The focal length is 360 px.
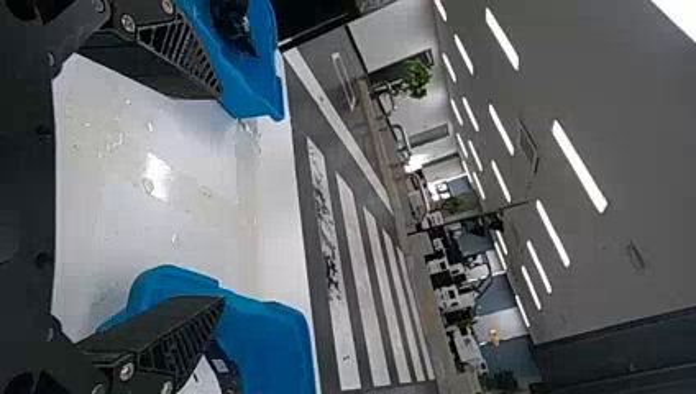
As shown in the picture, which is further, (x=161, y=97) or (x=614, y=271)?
(x=614, y=271)

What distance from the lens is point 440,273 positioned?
9355mm

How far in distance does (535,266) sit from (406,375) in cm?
513.3

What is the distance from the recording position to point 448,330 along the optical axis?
28.724 feet

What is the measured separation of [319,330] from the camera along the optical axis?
2.374 meters

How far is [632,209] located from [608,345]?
2770mm

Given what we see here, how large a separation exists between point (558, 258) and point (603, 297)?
1.445 metres

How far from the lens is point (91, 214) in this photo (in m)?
0.299

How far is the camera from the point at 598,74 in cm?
328.3

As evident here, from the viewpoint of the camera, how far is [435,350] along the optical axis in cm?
639.8

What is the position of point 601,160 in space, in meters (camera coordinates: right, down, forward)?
(2.620, -0.373, 3.734)

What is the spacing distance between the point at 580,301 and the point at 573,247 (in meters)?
1.185

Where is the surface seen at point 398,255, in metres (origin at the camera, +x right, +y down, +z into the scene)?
(0.788, 1.062, 6.319)

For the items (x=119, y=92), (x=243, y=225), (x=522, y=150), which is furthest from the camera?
(x=522, y=150)

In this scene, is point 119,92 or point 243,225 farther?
point 243,225

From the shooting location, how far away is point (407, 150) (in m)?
9.552

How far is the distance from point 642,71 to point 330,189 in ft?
9.158

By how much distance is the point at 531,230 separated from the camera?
766.6 centimetres

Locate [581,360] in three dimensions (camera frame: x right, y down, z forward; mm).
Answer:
(871, 630, 1347)

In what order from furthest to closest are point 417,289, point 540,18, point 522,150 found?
1. point 417,289
2. point 522,150
3. point 540,18

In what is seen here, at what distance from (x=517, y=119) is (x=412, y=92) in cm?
370.2

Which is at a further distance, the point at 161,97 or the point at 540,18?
the point at 540,18

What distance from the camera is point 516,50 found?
5.051 metres
